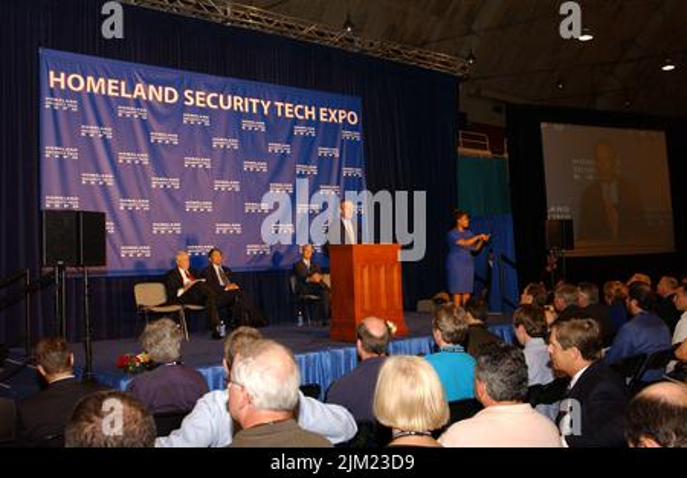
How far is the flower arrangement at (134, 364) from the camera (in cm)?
486.7
